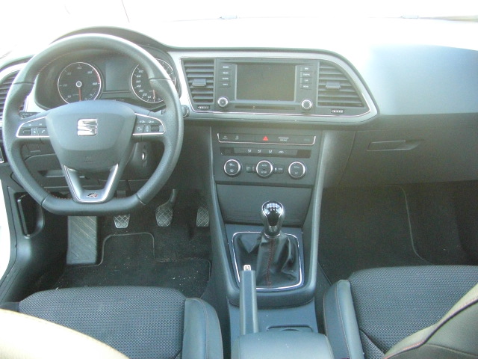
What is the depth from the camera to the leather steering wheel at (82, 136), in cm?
109.7
